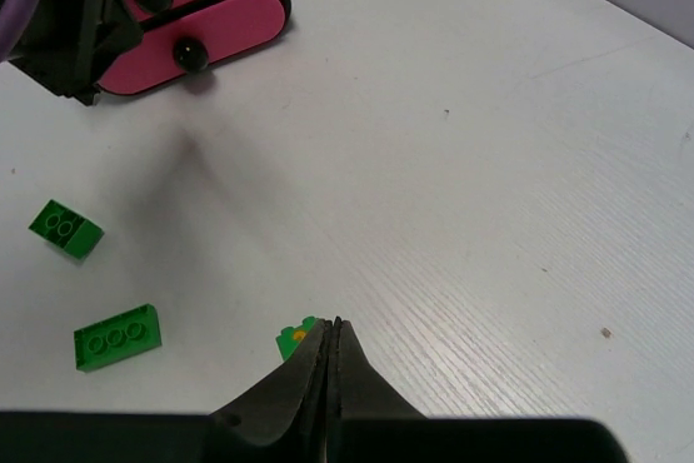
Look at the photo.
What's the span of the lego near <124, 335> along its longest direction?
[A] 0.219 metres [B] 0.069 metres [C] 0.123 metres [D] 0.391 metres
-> B
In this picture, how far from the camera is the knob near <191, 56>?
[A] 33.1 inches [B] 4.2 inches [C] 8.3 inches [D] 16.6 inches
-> D
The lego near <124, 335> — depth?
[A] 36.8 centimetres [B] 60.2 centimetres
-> A
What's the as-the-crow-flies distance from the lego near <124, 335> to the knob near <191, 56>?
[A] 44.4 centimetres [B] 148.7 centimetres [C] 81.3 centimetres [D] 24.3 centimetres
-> D
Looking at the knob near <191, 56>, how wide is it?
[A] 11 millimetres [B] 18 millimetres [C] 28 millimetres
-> C
